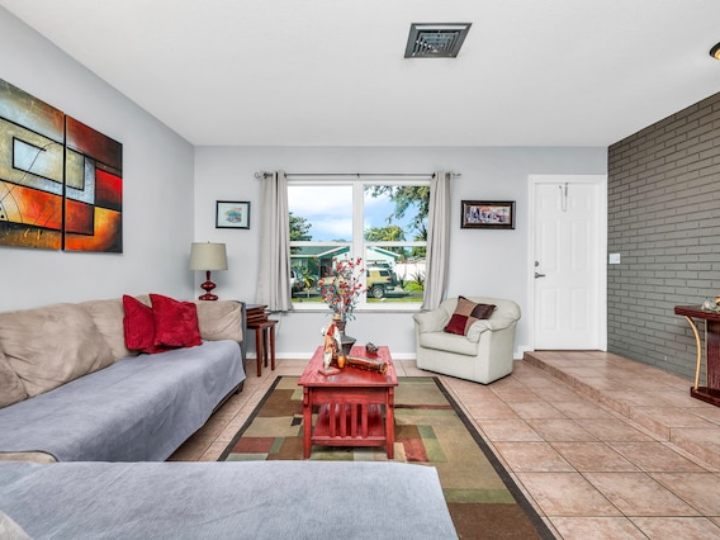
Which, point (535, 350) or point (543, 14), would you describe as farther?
point (535, 350)

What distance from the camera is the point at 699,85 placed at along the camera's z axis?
3098 millimetres

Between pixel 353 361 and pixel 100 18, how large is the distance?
2.63 m

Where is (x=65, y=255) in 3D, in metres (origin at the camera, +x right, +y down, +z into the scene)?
(-2.05, -0.10, 2.64)

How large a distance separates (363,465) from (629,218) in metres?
4.51

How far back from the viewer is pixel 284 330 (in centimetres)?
467

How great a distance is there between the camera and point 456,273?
4.66 meters

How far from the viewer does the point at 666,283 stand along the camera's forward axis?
3721mm

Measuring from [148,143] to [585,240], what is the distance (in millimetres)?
5012

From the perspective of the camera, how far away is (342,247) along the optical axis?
475cm

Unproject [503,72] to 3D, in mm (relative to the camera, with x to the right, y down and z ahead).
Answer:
(1094, -1499, 2889)

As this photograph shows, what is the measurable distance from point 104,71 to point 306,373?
2.75m

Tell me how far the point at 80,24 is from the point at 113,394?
226cm

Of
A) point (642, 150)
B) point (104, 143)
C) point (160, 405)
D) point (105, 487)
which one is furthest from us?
point (642, 150)

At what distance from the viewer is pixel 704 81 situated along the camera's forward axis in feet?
9.95

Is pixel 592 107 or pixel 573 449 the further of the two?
pixel 592 107

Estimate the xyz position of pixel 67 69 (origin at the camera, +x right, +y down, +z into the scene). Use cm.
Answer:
(-206, -141, 267)

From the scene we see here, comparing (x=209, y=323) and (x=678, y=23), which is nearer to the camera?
(x=678, y=23)

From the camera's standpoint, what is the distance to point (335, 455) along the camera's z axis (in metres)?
2.28

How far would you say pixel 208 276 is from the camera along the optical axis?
169 inches

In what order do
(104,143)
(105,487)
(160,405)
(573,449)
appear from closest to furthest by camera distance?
(105,487)
(160,405)
(573,449)
(104,143)

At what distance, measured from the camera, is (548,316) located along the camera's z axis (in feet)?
15.4

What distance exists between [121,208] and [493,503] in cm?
343
